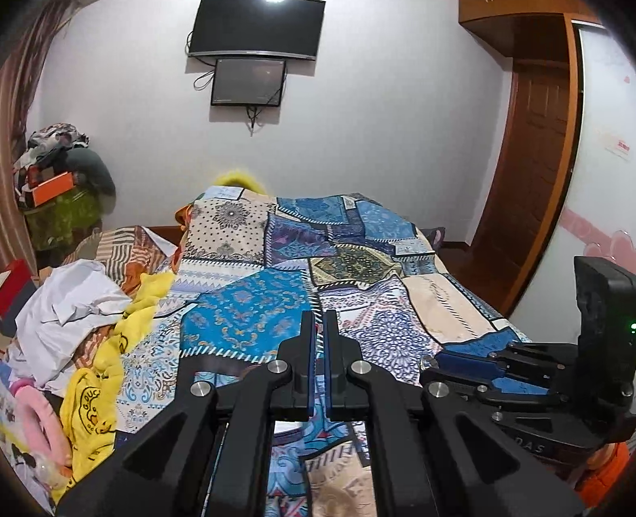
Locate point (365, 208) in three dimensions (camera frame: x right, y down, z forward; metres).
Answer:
(0.180, -0.192, 0.922)

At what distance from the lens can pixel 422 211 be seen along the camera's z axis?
1.87 metres

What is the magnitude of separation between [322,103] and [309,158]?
361 mm

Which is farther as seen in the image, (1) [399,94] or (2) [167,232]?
(1) [399,94]

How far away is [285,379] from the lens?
0.245 feet

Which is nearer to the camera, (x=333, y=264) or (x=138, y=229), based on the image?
(x=333, y=264)

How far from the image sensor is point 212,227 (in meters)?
0.63

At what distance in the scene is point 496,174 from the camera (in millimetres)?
1703

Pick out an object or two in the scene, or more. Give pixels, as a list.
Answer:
- yellow cloth [91, 403]

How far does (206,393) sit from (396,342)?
0.991ft

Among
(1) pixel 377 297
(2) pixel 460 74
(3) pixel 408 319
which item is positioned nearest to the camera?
(3) pixel 408 319

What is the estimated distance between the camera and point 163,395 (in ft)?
0.82

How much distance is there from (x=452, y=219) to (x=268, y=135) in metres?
1.69

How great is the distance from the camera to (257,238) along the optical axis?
671mm

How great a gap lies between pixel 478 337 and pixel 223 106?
1545mm

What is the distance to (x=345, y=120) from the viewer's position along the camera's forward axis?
54.15 inches

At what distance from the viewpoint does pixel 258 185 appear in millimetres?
1471

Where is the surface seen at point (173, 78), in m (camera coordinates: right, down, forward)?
(-0.848, -1.046, 0.975)
